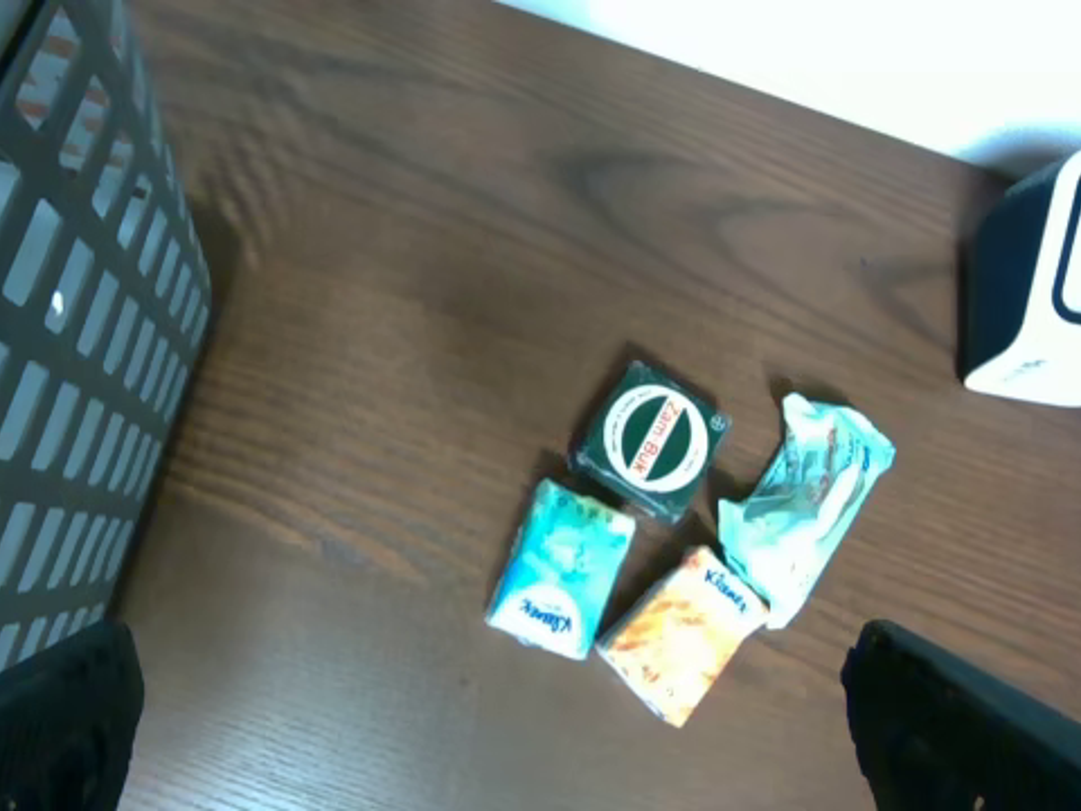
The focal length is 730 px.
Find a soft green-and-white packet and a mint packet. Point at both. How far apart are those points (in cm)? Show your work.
Soft green-and-white packet: pixel (780, 530), depth ≈ 36.3 cm
Mint packet: pixel (575, 537), depth ≈ 35.8 cm
Difference across the image ≈ 10.3 cm
Depth difference = 36.3 - 35.8 = 0.5 cm
Total distance = √(difference across the image² + depth difference²) = √(10.3² + 0.5²) = 10.3 cm
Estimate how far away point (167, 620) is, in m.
0.359
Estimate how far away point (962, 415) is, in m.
0.428
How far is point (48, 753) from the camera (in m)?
0.081
